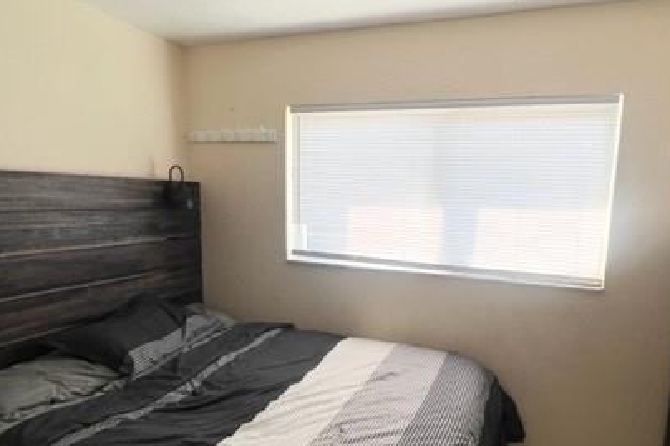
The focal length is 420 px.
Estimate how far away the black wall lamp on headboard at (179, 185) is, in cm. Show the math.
Endpoints: (179, 164), (179, 208)
True size ≈ 27.2 cm
Apparent size = 208 - 164 = 44 px
Distance = focal length · true size / apparent size = 420 · 27.2 / 44 = 259.6 cm
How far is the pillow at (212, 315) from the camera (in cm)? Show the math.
Endpoints: (188, 305), (236, 322)
True size ≈ 31.4 cm
Apparent size = √((236 - 188)² + (322 - 305)²) = 51 px
Distance = focal length · true size / apparent size = 420 · 31.4 / 51 = 258.6 cm
